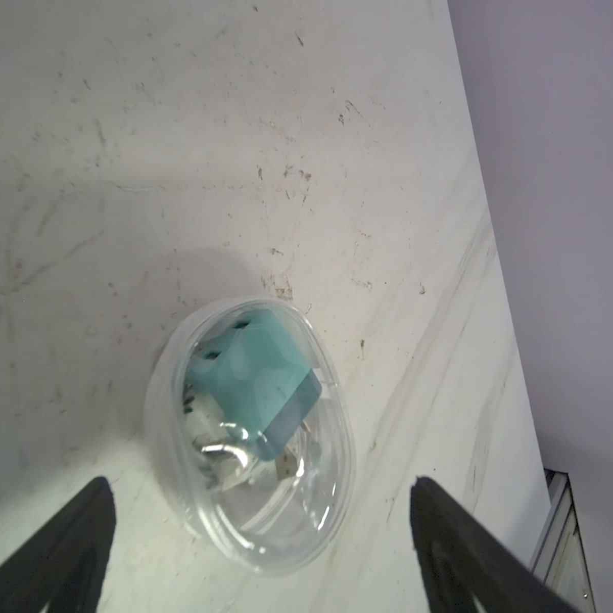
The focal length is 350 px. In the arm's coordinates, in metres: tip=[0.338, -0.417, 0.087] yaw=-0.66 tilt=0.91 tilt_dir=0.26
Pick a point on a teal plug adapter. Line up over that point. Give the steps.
Teal plug adapter: at (256, 379)
Spot straight below the gripper: (169, 456)
Gap right in the picture ≈ 0.018 m
Gap up in the picture ≈ 0.031 m
Picture right, in the arm's axes = (cos(yaw), sin(yaw)) = (cos(-0.66), sin(-0.66)) = (0.790, -0.613)
Picture up, in the arm's axes = (-sin(yaw), cos(yaw)) = (0.613, 0.790)
Move = gap right · picture right + gap up · picture up = 0.018 · (0.790, -0.613) + 0.031 · (0.613, 0.790) = (0.033, 0.013) m
Goal = tip + move = (0.338, -0.417) + (0.033, 0.013) = (0.371, -0.404) m
Distance to move = √(0.033² + 0.013²) = 0.035 m
Lined up before moving (within 0.02 m)? 0.035 ≥ 0.02, so no
